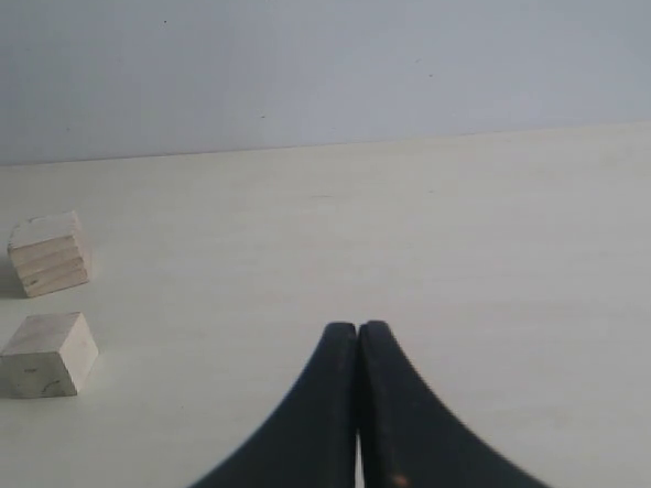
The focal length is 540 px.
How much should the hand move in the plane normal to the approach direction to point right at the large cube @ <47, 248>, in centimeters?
left 25.0; down 11.4
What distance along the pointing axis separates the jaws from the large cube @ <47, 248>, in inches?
12.5
